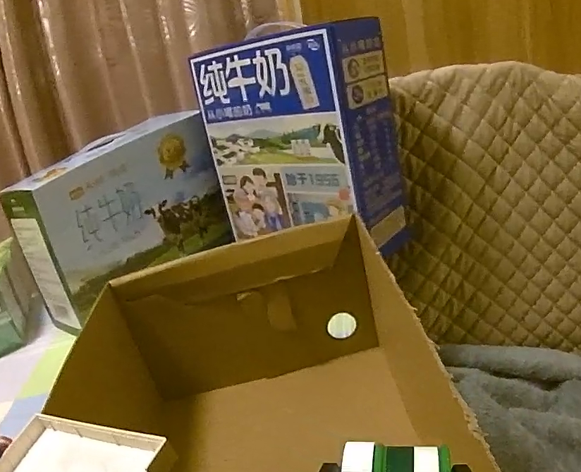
Depth to the spot at pixel x=570, y=274, please.
0.689 meters
In this photo, does the spot at pixel x=551, y=57 lie less than 0.3 meters from the point the shot was taken from? Yes or no?
No
Let me check the distance from the spot at pixel x=447, y=400 to the spot at pixel x=29, y=36.
1.626 meters
Measure the straight-line distance from the spot at pixel x=86, y=119 to the spot at pixel x=316, y=293.
1.327 meters
Of the spot at pixel x=29, y=36 and the spot at pixel x=419, y=280, is the latter farther from the camera? Yes or no?
No
Please tell me the depth of the spot at pixel x=86, y=119 as seen from the camera.
1.511 meters
Tell me how far into the scene the spot at pixel x=447, y=400 sits, measured from the camera.
0.211 meters
